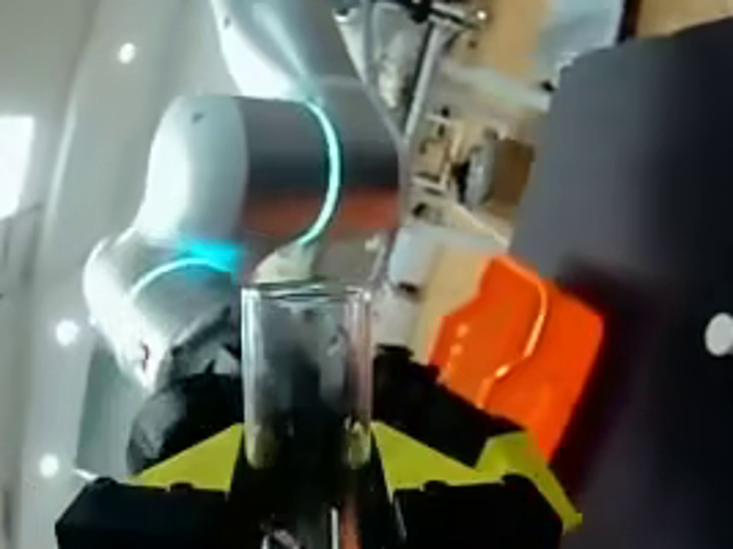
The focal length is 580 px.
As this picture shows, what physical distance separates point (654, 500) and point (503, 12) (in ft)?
11.92

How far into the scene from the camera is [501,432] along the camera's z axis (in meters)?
0.19

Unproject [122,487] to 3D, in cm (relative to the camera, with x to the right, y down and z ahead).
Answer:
(-4.5, 4.2, 10.0)

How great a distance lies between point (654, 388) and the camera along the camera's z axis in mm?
354

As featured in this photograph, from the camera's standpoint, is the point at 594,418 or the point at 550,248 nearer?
the point at 594,418

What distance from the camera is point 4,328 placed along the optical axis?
336.9 centimetres

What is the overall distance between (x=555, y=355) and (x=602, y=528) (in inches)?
5.31

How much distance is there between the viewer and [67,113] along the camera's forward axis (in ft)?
11.14

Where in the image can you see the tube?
(303,421)

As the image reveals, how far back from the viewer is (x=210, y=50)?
15.487ft

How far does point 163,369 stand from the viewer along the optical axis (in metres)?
0.29

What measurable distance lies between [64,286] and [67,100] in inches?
59.52

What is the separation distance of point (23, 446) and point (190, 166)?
4.70 metres

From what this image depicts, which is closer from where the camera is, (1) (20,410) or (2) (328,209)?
(2) (328,209)

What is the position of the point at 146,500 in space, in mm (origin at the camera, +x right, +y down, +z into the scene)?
(-39, 43, 96)

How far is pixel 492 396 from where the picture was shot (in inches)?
16.31

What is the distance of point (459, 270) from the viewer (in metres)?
3.16

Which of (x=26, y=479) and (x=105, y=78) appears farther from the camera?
(x=26, y=479)
